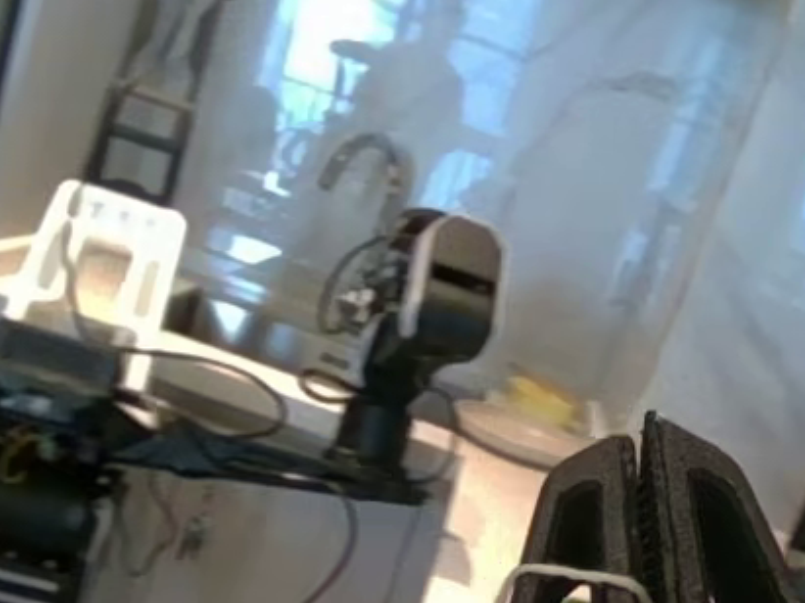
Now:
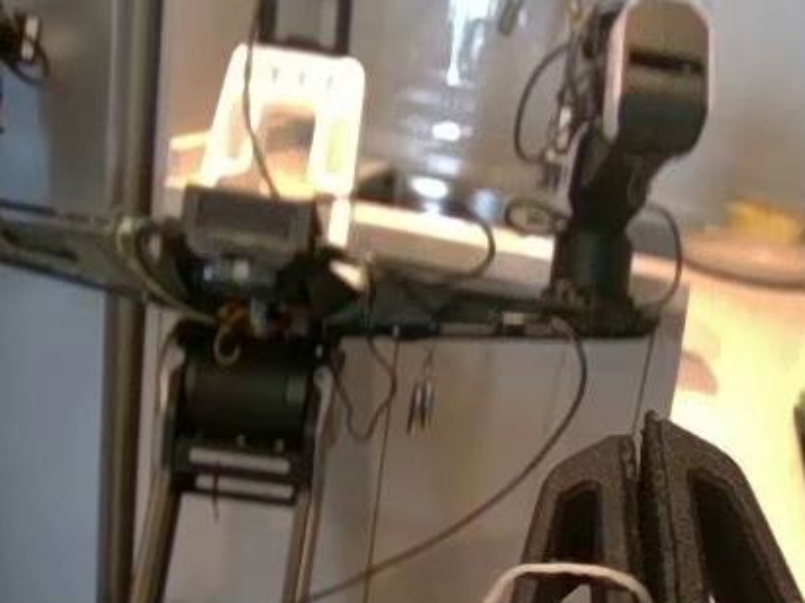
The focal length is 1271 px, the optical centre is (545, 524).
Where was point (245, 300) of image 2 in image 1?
[38, 427]
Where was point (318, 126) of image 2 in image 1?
[133, 264]
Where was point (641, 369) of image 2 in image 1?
[405, 536]
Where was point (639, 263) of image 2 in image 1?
[418, 433]
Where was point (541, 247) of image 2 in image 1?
[330, 412]
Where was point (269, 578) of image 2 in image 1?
out of view
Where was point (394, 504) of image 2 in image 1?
out of view
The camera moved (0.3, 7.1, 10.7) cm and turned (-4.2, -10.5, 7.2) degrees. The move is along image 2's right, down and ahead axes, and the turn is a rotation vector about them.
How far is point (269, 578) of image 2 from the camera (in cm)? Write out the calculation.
Match in image 1: out of view, so can't triangulate
Depth by eye: about 134.9 cm
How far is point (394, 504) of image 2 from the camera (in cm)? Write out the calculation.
Match in image 1: out of view, so can't triangulate
Depth by eye: about 146.9 cm
